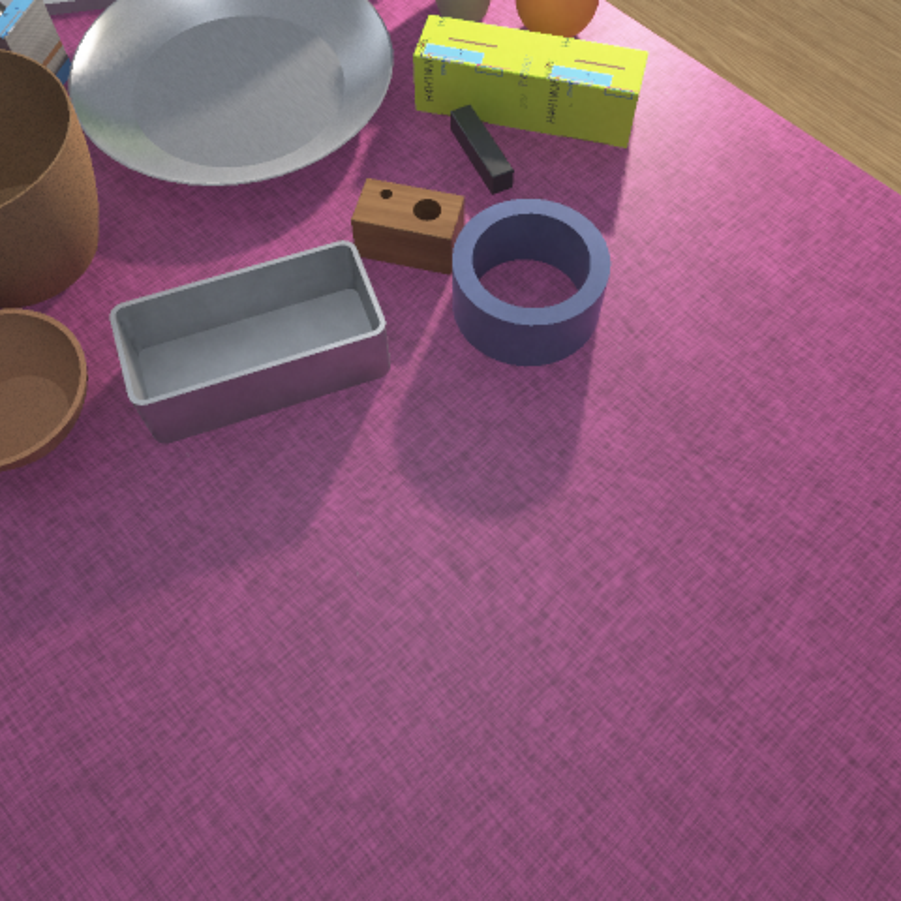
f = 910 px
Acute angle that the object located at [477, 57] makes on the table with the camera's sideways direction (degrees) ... 14°
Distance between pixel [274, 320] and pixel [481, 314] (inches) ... 5.7 inches
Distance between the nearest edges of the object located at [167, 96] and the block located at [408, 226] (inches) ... 1.7 inches
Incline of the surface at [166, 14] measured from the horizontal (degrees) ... 30°
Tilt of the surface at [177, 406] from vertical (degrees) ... 1°
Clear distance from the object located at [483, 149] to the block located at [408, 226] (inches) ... 1.6 inches
